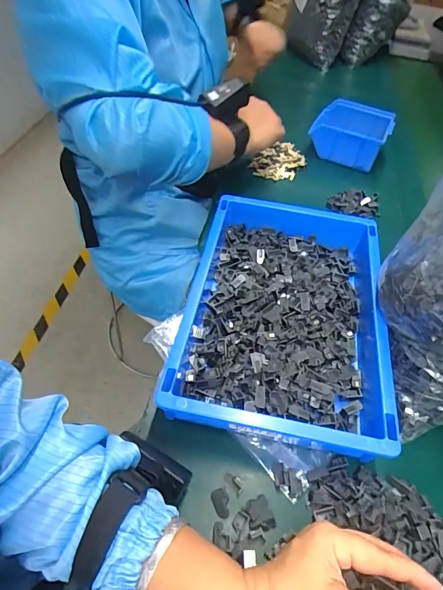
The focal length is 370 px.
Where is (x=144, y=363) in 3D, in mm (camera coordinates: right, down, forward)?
(-249, 220, 1204)

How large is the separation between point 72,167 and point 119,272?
8.75 inches

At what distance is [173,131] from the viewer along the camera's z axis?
0.425m

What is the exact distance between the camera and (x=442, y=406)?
14.22 inches

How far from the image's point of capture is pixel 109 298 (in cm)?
137.1

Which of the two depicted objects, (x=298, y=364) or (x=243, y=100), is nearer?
(x=298, y=364)

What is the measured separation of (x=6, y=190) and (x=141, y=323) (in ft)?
3.228

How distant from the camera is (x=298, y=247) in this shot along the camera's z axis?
0.510 meters

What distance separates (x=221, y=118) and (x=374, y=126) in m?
0.412

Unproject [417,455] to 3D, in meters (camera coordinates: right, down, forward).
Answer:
(0.196, 0.160, 0.371)

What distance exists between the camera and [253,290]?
1.477 ft

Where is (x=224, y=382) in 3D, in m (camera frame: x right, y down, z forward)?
(0.003, 0.088, 0.375)

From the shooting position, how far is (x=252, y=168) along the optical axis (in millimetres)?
667

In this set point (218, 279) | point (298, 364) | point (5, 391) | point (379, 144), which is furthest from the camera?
point (379, 144)

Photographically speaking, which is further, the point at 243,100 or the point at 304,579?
the point at 243,100

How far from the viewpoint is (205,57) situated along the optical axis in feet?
1.986

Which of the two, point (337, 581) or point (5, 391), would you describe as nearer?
point (337, 581)

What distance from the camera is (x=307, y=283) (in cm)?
46.0

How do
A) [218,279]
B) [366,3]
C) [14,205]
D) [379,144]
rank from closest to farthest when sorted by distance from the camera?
[218,279] < [379,144] < [366,3] < [14,205]

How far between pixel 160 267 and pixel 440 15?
4.494ft

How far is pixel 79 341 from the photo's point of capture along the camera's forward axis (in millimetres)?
1245

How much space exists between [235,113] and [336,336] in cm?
32.5

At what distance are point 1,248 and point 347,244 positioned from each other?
1591 mm
